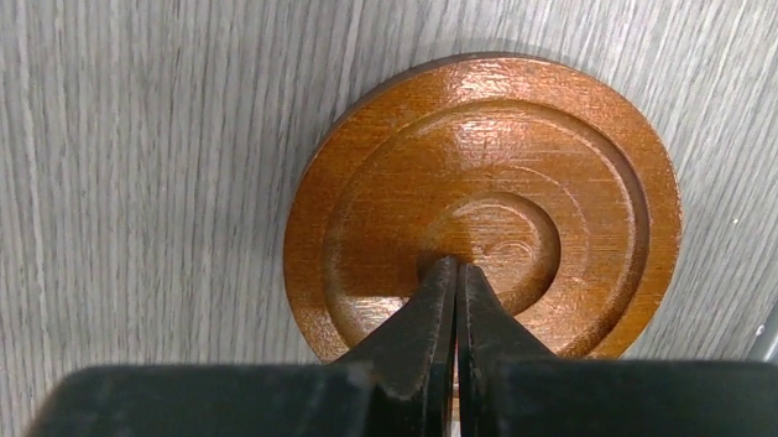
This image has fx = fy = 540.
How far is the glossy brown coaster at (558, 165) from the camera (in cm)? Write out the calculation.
True size ≈ 10.4 cm
Edge pixels: (290, 208), (680, 204)
Size in the image = √((680 − 290)² + (208 − 204)²) = 390 px
Distance = focal length × true size ÷ size in the image = 540 × 10.4 ÷ 390 = 14.4 cm
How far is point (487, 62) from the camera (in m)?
0.126
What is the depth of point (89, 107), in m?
0.124
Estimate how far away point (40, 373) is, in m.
0.148
